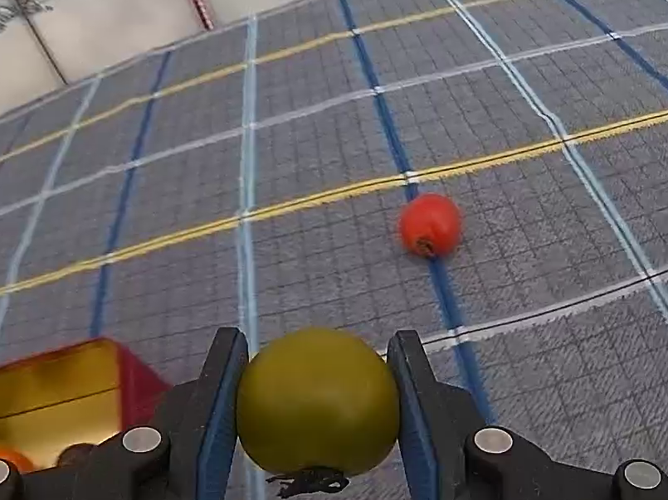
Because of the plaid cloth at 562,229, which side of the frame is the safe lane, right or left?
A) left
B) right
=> A
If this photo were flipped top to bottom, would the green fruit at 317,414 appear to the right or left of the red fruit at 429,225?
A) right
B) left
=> B
